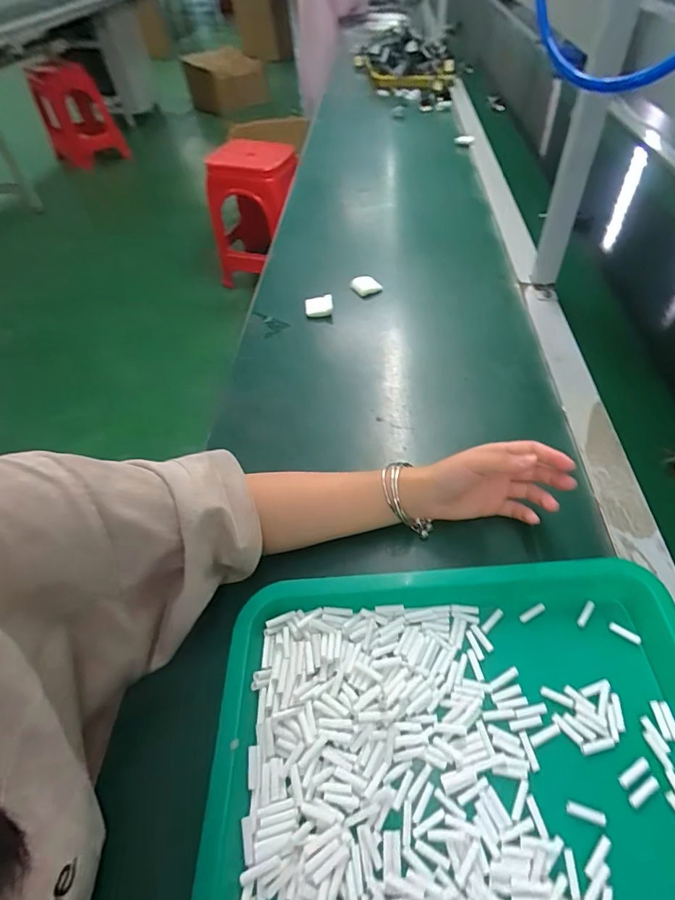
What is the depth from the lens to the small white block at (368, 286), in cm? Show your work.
Edge pixels: (350, 286), (382, 286)
Real span across the view: about 4.9 cm
Span in pixels = 382 - 350 = 32 px
Focal length: about 440 px
Distance = focal length * real span / span in pixels = 440 * 4.9 / 32 = 67.4 cm
